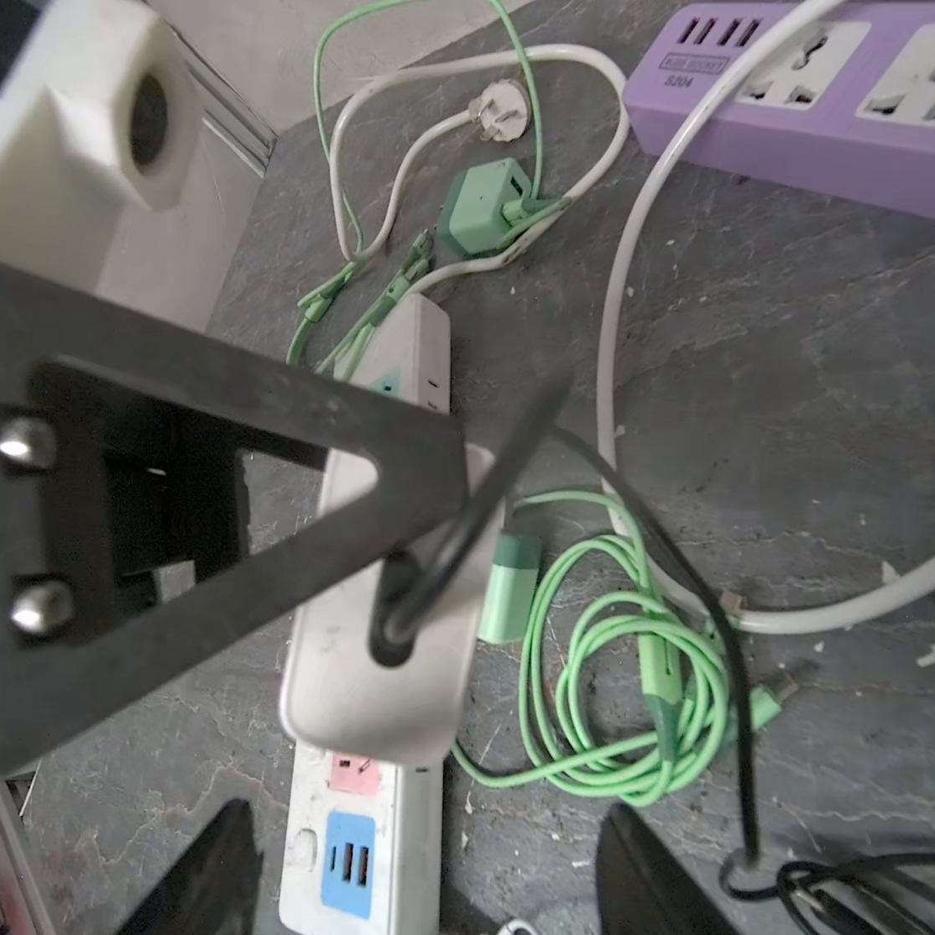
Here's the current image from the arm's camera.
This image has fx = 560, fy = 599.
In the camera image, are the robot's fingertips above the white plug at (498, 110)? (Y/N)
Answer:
N
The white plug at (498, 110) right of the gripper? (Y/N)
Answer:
Y
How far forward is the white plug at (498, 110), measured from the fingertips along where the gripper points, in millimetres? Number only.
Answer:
354
